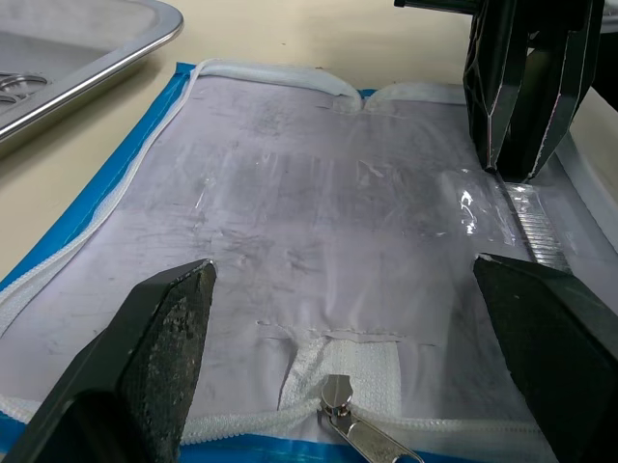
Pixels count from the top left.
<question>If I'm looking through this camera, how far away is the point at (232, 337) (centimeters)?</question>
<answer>10.1 cm</answer>
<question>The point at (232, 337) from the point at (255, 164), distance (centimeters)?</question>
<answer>7.3 cm</answer>
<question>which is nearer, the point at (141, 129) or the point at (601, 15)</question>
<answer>the point at (601, 15)</answer>
